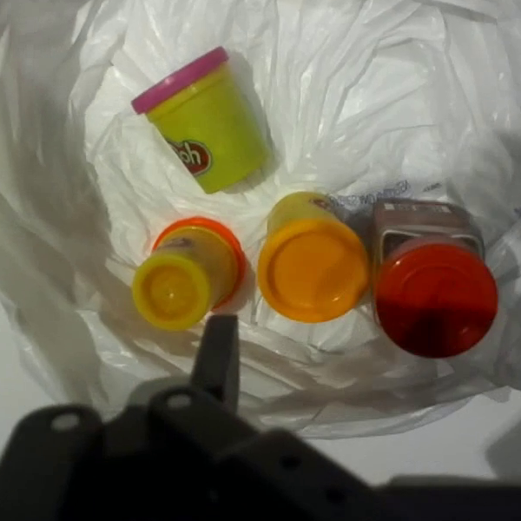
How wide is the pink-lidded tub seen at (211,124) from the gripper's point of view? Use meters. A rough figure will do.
Somewhere near 0.04 meters.
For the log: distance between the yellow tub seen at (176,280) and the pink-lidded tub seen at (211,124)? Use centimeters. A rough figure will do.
Around 7 centimeters, point to point.
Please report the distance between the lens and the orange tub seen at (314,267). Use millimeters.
Approximately 277 millimeters.
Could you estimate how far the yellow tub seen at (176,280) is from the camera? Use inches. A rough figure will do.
The camera is 11 inches from the yellow tub seen at (176,280).
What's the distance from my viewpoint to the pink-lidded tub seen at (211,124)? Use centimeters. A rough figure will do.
Around 29 centimeters.
